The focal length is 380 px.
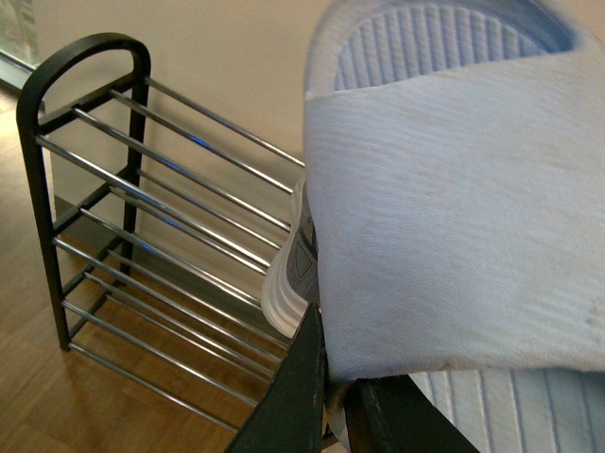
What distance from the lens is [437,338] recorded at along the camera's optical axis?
0.07 meters

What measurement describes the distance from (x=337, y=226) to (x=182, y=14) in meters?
0.45

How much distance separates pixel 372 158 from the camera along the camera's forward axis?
80 millimetres

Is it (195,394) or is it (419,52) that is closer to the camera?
(419,52)

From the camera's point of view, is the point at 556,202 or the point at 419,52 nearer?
the point at 556,202

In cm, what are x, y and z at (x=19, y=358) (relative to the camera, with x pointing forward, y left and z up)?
(63.1, 48.0, -21.6)

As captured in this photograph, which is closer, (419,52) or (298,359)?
(298,359)

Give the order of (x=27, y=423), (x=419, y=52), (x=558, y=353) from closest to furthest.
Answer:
(x=558, y=353) → (x=419, y=52) → (x=27, y=423)

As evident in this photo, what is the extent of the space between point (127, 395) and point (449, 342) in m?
0.72

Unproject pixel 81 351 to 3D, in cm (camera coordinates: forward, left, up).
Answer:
(65.1, 38.6, -21.1)

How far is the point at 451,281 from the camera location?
0.07 meters

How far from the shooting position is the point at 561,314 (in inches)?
2.61

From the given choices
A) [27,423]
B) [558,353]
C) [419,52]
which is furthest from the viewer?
[27,423]

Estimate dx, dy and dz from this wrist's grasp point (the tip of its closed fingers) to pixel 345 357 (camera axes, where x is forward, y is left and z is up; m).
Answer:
(-0.028, 0.000, -0.002)

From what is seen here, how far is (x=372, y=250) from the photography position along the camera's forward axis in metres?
0.07

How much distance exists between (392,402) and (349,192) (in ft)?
0.13

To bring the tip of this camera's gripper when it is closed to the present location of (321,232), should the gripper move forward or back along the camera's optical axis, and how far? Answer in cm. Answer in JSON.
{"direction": "back", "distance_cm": 2.1}

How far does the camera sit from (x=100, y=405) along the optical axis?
0.63 meters

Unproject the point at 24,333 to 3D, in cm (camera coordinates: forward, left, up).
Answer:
(65.5, 49.0, -18.1)

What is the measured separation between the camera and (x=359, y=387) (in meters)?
0.07

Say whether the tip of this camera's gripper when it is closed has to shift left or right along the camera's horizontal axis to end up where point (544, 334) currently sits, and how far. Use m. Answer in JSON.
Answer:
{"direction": "right", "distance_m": 0.034}

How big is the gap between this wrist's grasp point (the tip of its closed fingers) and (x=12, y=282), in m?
0.82

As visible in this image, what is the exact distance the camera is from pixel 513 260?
6.9 centimetres

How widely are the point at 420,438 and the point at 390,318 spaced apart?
2.0 centimetres

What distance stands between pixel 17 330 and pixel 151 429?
0.968 feet

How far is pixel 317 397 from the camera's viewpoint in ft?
0.21

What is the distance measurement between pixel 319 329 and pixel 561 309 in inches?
1.74
